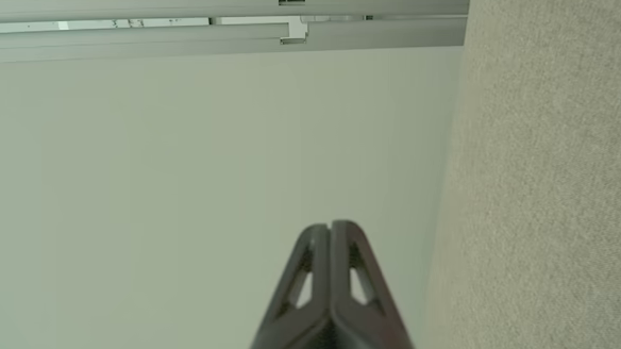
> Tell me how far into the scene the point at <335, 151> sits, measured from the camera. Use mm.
Roughly 743 millimeters from the viewpoint.
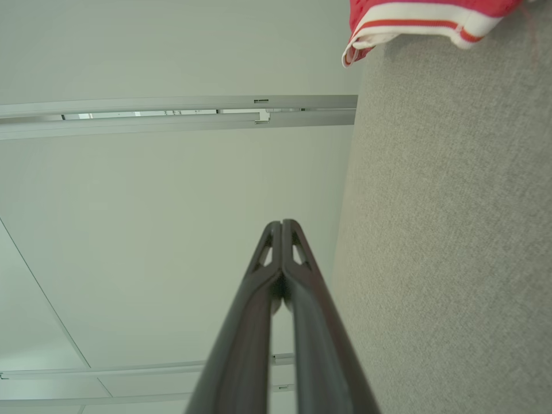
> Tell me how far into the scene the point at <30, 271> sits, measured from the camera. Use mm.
Roughly 821 millimeters from the viewpoint.
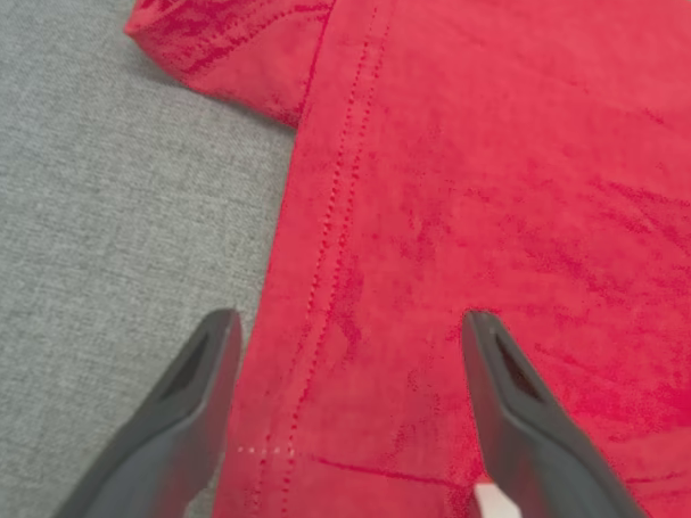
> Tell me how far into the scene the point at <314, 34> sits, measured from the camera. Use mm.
Roughly 154 millimeters from the viewpoint.
